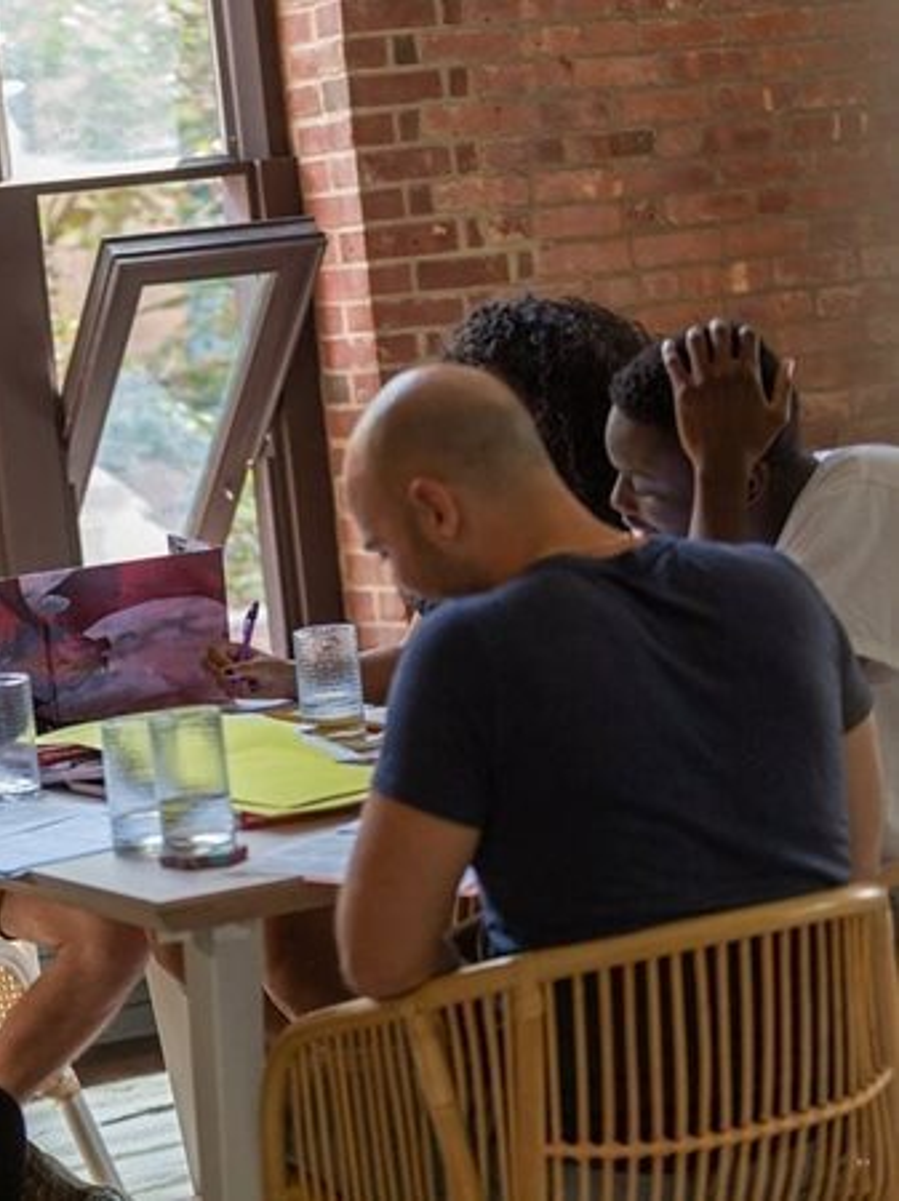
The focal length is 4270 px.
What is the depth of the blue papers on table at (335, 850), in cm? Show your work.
Edge pixels: (250, 854), (475, 873)
True size ≈ 21.9 cm
Apparent size = sqrt((475 - 250)^2 + (873 - 854)^2) = 226 px
Distance from the camera = focal length * true size / apparent size = 4270 * 21.9 / 226 = 413.8 cm
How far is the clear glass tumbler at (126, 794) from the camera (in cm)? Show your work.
Edge pixels: (125, 716), (136, 856)
True size ≈ 14.3 cm
Apparent size = sqrt((136 - 125)^2 + (856 - 716)^2) = 140 px
Distance from the camera = focal length * true size / apparent size = 4270 * 14.3 / 140 = 436.1 cm
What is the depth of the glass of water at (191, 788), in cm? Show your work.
Edge pixels: (187, 707), (203, 869)
True size ≈ 15.9 cm
Apparent size = sqrt((203 - 187)^2 + (869 - 707)^2) = 163 px
Distance from the camera = focal length * true size / apparent size = 4270 * 15.9 / 163 = 416.5 cm
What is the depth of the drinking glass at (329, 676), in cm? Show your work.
Edge pixels: (323, 624), (333, 729)
True size ≈ 12.8 cm
Apparent size = sqrt((333 - 323)^2 + (729 - 624)^2) = 105 px
Distance from the camera = focal length * true size / apparent size = 4270 * 12.8 / 105 = 520.5 cm
